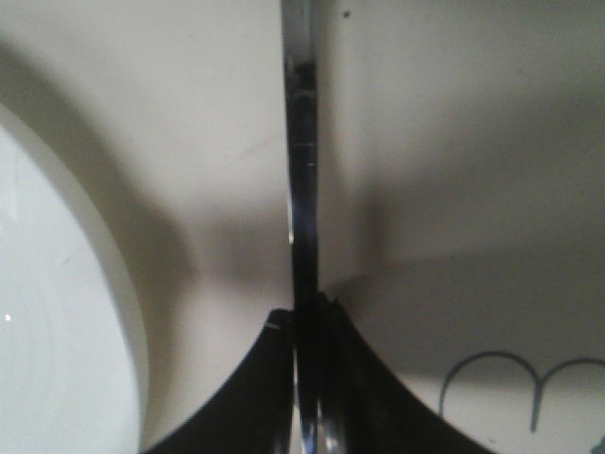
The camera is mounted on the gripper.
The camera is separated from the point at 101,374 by 6 in.
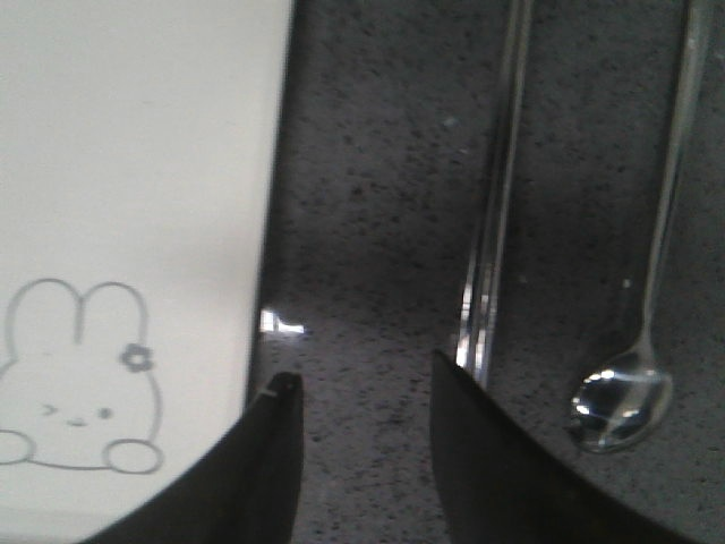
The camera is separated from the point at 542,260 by 8 in.
